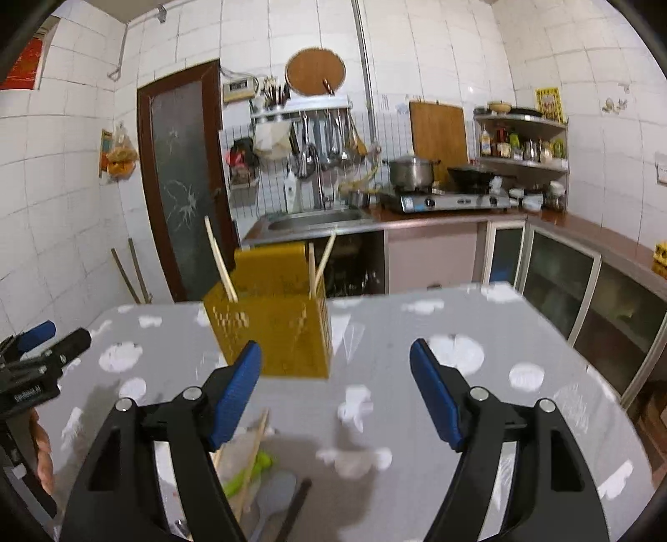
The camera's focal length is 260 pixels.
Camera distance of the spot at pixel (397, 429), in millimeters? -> 244 millimeters.
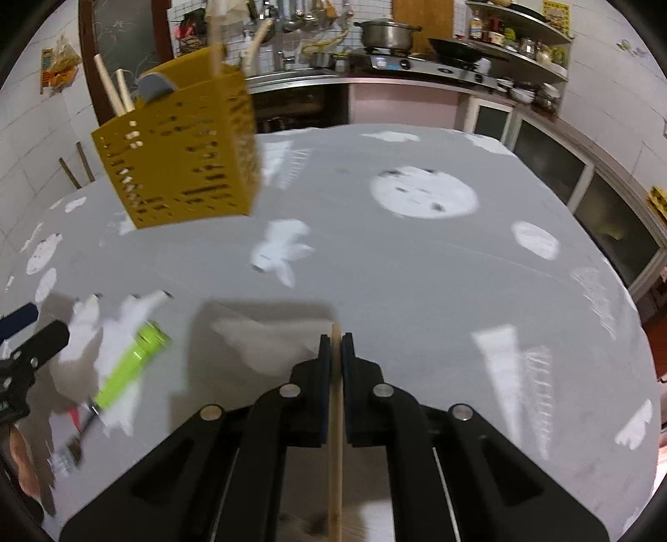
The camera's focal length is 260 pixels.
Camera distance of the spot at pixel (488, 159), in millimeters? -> 303 millimeters.
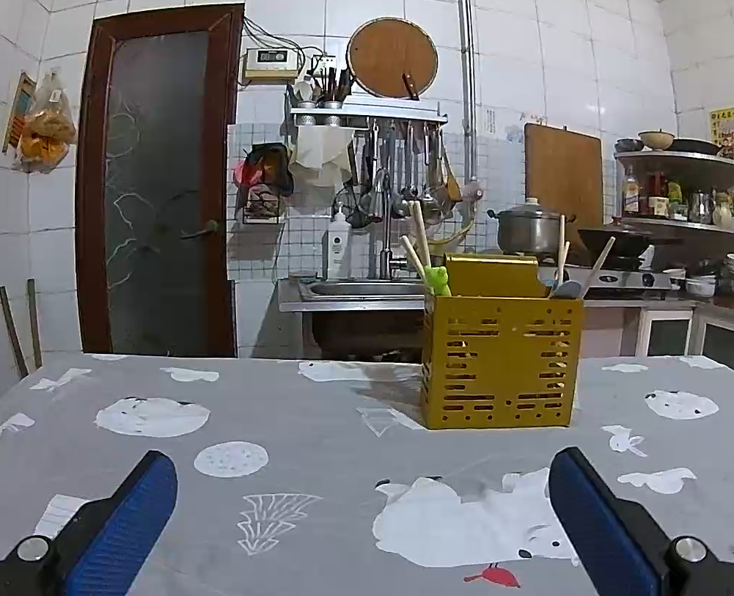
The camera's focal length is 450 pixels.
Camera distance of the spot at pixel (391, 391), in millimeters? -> 505 millimeters.
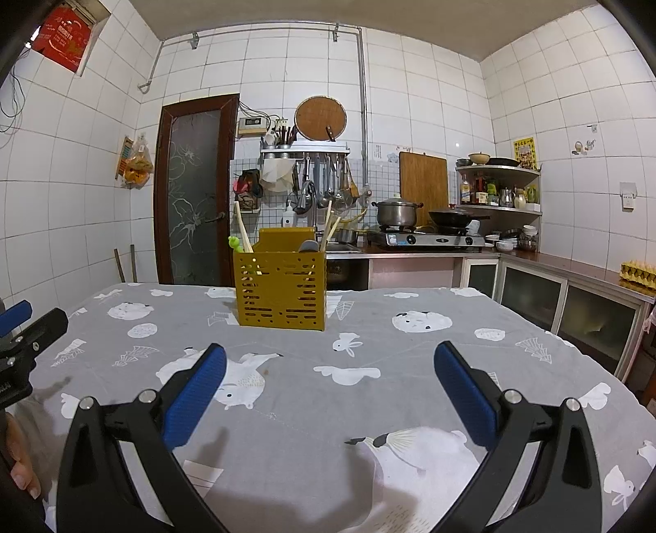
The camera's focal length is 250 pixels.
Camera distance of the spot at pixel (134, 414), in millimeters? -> 50 millimeters.
